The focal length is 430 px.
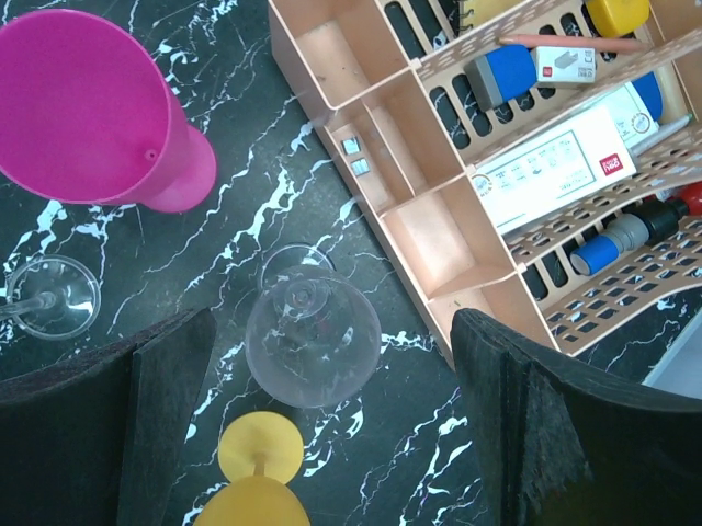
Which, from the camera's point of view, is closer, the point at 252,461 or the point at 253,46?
the point at 253,46

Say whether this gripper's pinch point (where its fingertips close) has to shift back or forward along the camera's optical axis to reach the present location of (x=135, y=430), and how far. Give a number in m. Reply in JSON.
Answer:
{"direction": "back", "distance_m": 0.053}

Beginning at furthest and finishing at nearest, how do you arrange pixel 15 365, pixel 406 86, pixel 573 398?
pixel 15 365
pixel 406 86
pixel 573 398

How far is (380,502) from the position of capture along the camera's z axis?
0.403 m

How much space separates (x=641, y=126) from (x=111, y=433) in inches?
16.58

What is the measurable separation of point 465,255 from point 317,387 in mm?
232

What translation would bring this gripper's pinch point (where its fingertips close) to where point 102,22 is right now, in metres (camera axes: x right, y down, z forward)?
(-0.101, -0.124, 0.038)

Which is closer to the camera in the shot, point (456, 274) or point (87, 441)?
point (87, 441)

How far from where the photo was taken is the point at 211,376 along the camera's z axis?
369 mm

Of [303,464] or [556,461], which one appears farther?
[303,464]

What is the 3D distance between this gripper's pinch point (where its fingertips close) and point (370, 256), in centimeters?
23.5

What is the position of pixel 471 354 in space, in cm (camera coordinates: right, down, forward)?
(3.6, 2.6, 12.9)

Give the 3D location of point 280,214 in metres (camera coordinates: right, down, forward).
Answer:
(-0.061, -0.045, 0.367)

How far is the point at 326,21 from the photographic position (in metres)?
0.352

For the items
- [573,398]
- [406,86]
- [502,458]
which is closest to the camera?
[573,398]

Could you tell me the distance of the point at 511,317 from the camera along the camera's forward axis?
36.4 cm

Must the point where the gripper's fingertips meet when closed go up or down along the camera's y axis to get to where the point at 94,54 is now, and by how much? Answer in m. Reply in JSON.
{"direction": "up", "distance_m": 0.122}

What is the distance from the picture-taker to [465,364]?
135 mm

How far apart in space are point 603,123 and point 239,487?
0.344 m

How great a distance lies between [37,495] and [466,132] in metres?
0.383

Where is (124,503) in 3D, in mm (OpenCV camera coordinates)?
(-49, 51, 92)

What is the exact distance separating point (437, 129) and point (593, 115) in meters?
0.110

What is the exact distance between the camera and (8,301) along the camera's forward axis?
338mm

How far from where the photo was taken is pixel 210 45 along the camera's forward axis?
34.7cm

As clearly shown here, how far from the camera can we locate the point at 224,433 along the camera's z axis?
0.373m

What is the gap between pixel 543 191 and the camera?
31.4 cm

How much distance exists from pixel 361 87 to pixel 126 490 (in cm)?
34.3
